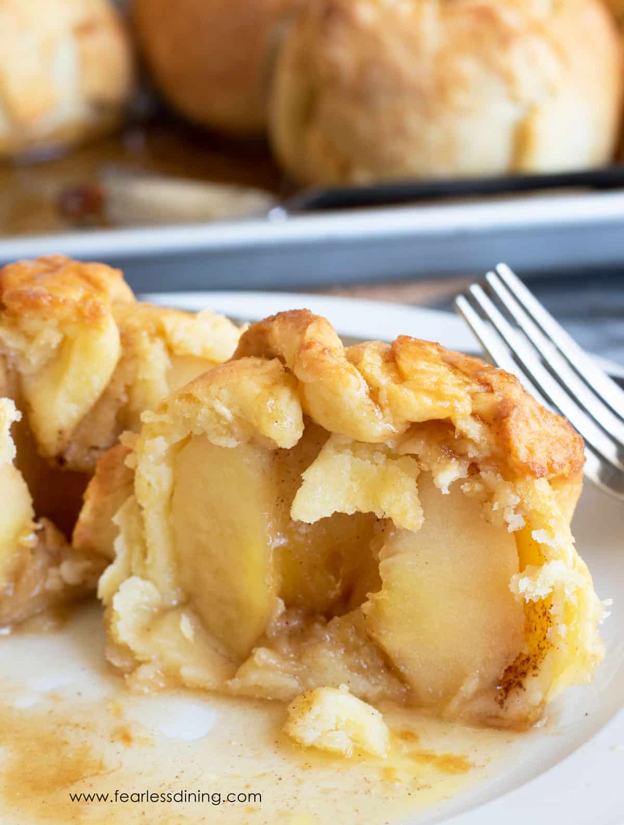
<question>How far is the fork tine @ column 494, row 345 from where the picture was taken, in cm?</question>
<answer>31.2 cm</answer>
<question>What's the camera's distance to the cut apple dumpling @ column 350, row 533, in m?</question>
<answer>0.268 m</answer>
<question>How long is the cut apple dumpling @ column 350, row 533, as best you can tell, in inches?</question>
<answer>3.1 in</answer>
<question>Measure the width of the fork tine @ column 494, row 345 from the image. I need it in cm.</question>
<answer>0.4 cm</answer>
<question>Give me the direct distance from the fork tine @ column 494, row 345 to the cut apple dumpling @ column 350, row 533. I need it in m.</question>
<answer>0.061 m</answer>
